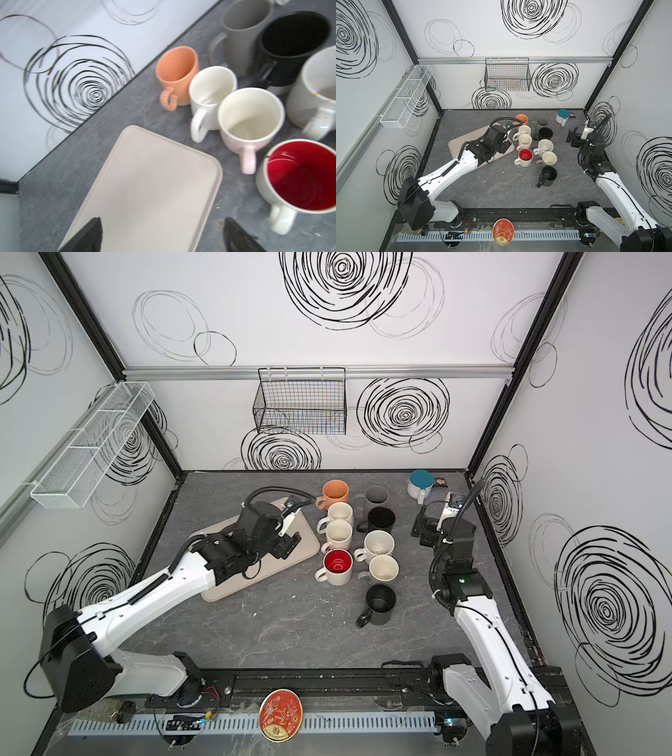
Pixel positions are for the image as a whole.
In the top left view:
Based on this wrist cam shot, is the red-lined mug at (306, 175) left of where the TCP is now? Reply YES or NO.
NO
Based on this wrist cam shot, is the tray at (146, 187) left of where the TCP is now? Reply YES or NO.
YES
Based on this wrist cam shot, is the orange mug at (175, 67) left of where the TCP is now? Reply YES or NO.
NO
What is the vertical displacement of the orange mug at (175, 67) from the gripper axis in the gripper frame?
up 6.5cm
how far is the red-lined mug at (306, 175) in front of gripper along the direction its pointing
12.7cm
Forward gap along the approach axis between gripper tips and the tray at (146, 187)?
19.5cm
